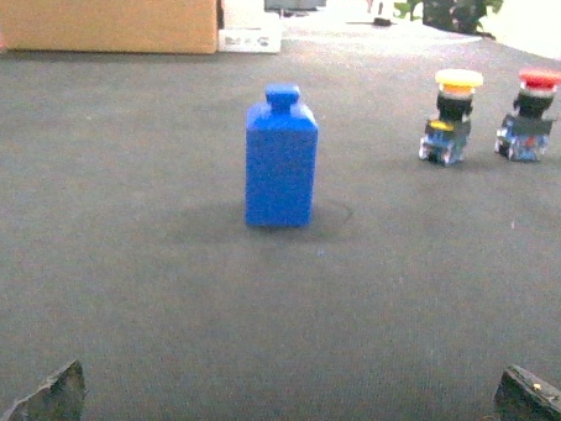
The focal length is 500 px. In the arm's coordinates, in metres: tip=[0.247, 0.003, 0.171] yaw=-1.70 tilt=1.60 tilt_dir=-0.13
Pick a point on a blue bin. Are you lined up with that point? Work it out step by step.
Blue bin: at (279, 122)
Going straight down, the gripper lands: below the image
Gap right in the image: about 0.016 m
Gap up in the image: about 0.252 m
Image right, in the arm's axes = (cos(yaw), sin(yaw)) = (cos(-1.70), sin(-1.70)) = (-0.129, -0.992)
Image up, in the arm's axes = (-sin(yaw), cos(yaw)) = (0.992, -0.129)
Move = gap right * image right + gap up * image up = 0.016 * (-0.129, -0.992) + 0.252 * (0.992, -0.129) = (0.248, -0.048) m
Goal = tip + move = (0.247, 0.003) + (0.248, -0.048) = (0.495, -0.045) m
Distance to move = sqrt(0.248^2 + (-0.048)^2) = 0.253 m
Lined up (within 0.02 m)? 0.253 >= 0.02, so no
